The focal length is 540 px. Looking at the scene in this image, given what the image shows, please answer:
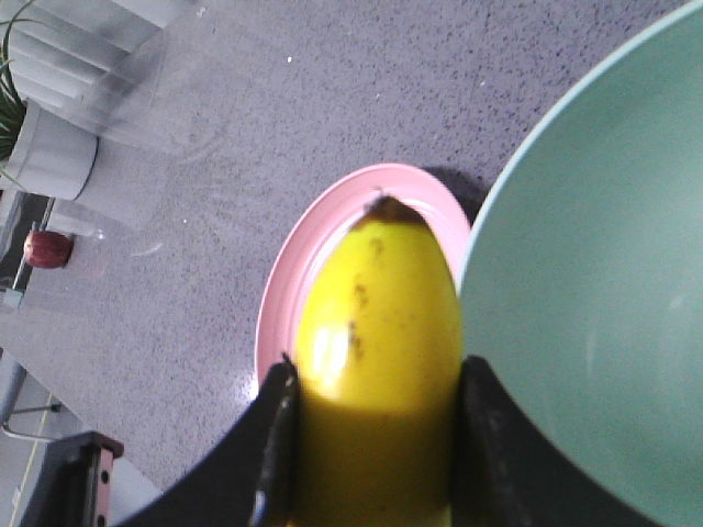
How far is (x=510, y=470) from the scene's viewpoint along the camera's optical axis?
0.07 meters

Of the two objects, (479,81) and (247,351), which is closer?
(479,81)

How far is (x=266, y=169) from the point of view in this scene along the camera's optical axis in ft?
1.71

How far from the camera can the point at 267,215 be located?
0.49 metres

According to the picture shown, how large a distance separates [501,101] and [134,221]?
610mm

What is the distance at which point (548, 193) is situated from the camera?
0.19 m

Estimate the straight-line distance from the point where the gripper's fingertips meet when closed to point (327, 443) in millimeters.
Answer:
36

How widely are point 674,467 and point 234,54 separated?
642 mm

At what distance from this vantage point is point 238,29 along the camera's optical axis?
69.3 centimetres

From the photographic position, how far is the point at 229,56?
690mm

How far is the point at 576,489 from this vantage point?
0.07 m

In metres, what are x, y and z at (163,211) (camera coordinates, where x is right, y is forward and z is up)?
(-0.250, 0.700, 0.053)

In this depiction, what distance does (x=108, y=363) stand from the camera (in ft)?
2.24

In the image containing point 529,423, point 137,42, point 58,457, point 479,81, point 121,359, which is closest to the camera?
point 529,423

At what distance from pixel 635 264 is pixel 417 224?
0.14 metres

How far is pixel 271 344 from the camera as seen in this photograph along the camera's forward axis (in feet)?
1.31

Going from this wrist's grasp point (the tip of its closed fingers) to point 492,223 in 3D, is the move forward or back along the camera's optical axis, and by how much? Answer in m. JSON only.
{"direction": "forward", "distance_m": 0.076}

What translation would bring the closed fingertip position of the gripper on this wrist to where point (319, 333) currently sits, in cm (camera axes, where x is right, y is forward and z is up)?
(-0.7, -2.0, 1.7)

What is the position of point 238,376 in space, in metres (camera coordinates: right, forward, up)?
(-0.097, 0.446, -0.103)

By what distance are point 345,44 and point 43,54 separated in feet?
2.92

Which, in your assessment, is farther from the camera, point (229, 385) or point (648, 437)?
point (229, 385)

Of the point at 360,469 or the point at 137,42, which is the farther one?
the point at 137,42

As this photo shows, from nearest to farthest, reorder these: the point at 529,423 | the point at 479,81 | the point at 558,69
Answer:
the point at 529,423 → the point at 558,69 → the point at 479,81

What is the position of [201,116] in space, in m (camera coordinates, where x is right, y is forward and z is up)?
(-0.200, 0.700, 0.175)

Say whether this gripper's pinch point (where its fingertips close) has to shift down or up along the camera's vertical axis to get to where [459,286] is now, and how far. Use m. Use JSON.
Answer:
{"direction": "up", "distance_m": 0.020}

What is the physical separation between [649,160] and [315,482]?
17.3 cm
